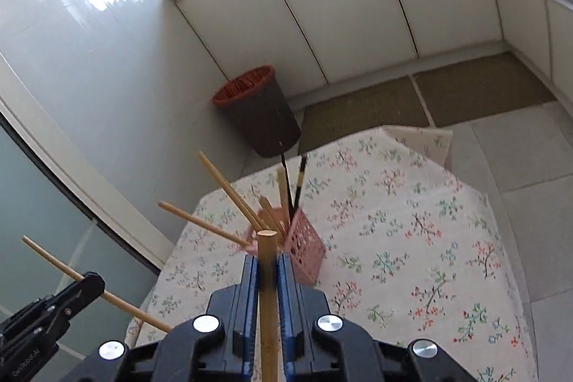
- Based on the photo, is the lined waste bin @ (252, 103) narrow enough to grip with fingers that open to 10 cm? Write 1 for yes and 0 for no.
- 0
- Tell me: is the lined waste bin @ (252, 103) closer to or farther from the camera than the pink perforated holder @ (304, 246)?
- farther
- To get the lined waste bin @ (252, 103) to the pink perforated holder @ (304, 246), which way does it have to go in the frame: down or up?
- down
